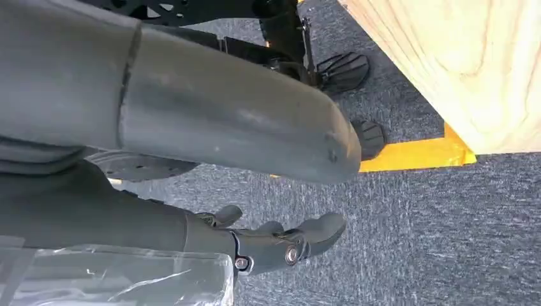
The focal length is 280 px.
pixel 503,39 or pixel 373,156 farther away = pixel 373,156
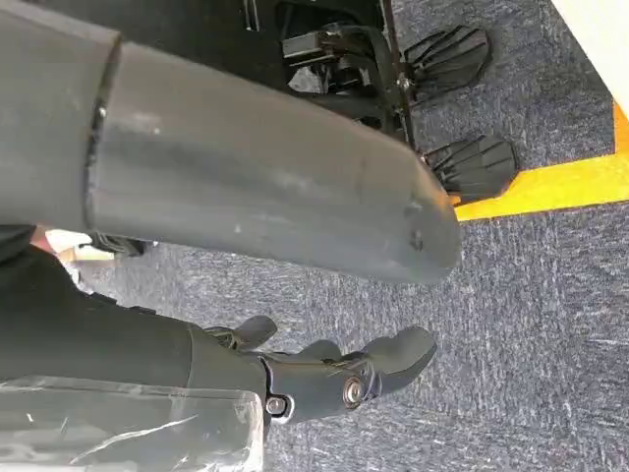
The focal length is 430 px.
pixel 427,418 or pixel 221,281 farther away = pixel 221,281
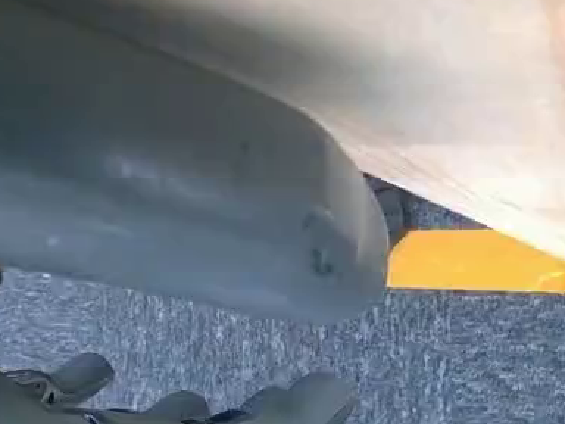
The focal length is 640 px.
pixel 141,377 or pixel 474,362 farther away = pixel 141,377
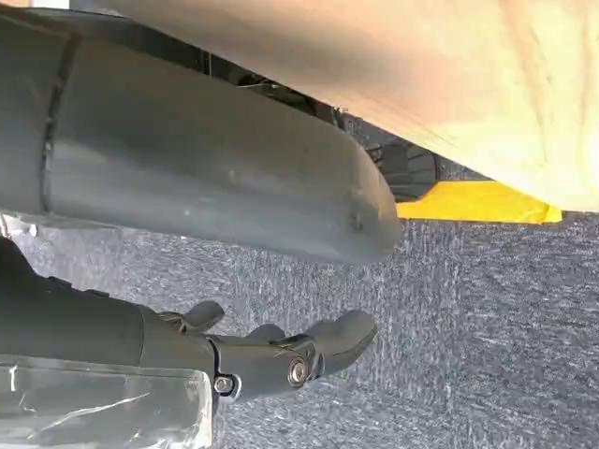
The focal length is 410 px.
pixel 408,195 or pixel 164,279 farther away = pixel 164,279
